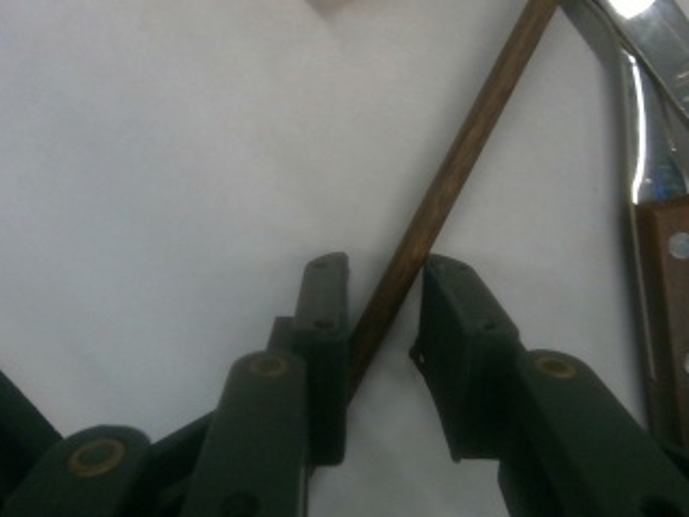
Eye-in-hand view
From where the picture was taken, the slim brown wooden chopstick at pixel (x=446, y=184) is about 10.4 cm away.
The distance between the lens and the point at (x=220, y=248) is 10.9 cm.
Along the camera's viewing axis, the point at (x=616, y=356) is 11.3 cm out.
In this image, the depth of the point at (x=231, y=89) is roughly 10.6 cm.
